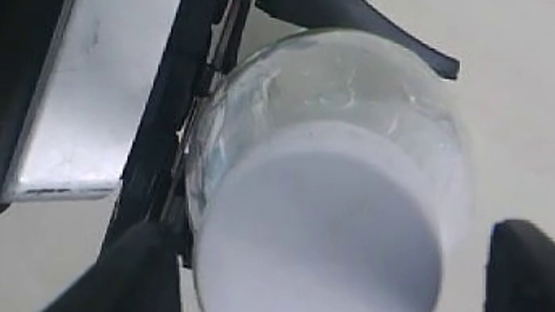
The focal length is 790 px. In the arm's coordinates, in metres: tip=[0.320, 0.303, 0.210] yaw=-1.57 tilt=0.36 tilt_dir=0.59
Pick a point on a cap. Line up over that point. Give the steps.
Cap: at (321, 261)
Where the gripper would land: (340, 279)
Error right in the picture ≈ -0.003 m
Error up in the picture ≈ 0.003 m
Picture right, in the arm's axes = (cos(yaw), sin(yaw)) = (cos(-1.57), sin(-1.57)) = (0.001, -1.000)
Picture up, in the arm's axes = (-sin(yaw), cos(yaw)) = (1.000, 0.001)
Move = error right × picture right + error up × picture up = -0.003 × (0.001, -1.000) + 0.003 × (1.000, 0.001) = (0.003, 0.003) m
Target = tip + move = (0.320, 0.303) + (0.003, 0.003) = (0.323, 0.306) m
Length of the move = √(0.003² + 0.003²) = 0.004 m
Lined up before moving (within 0.02 m)? 0.004 < 0.02, so yes
